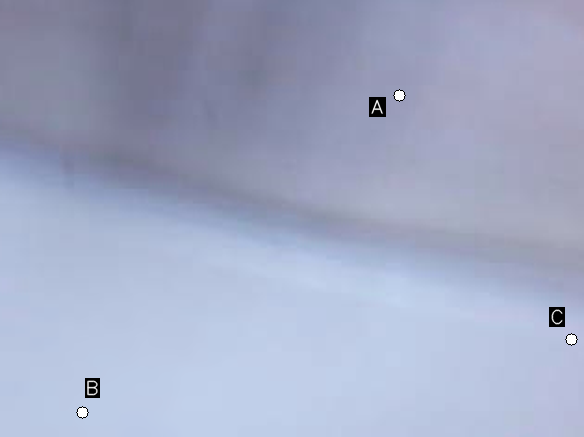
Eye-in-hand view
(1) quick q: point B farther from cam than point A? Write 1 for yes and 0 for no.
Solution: 0
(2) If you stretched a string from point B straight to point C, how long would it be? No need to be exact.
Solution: Around 12 centimetres, point to point.
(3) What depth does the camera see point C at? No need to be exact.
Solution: Around 22 centimetres.
